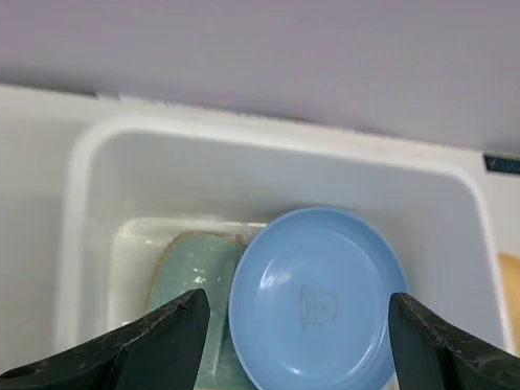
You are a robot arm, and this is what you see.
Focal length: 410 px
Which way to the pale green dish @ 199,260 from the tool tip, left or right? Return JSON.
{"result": "left"}

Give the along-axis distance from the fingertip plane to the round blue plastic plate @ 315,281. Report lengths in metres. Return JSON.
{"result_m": 0.153}

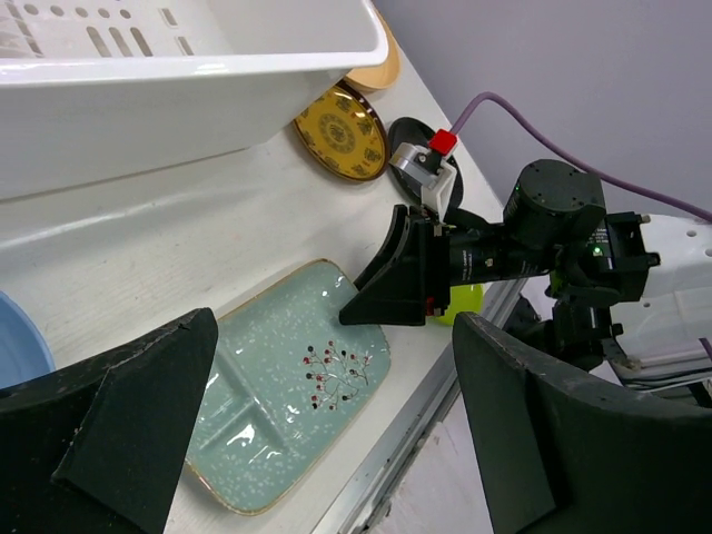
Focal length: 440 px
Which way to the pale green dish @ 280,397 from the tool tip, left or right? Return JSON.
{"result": "left"}

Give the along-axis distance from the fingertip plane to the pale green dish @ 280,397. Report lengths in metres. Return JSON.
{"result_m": 0.068}

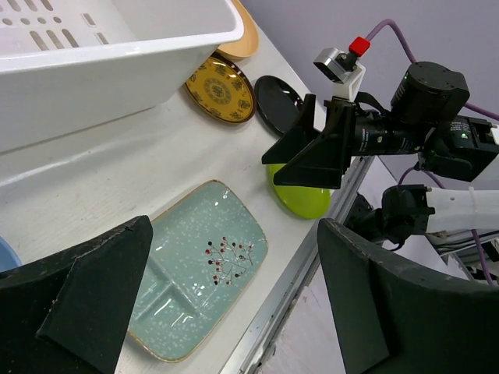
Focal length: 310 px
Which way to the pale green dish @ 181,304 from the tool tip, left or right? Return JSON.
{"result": "left"}

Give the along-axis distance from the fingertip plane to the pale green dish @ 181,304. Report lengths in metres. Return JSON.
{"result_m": 0.037}

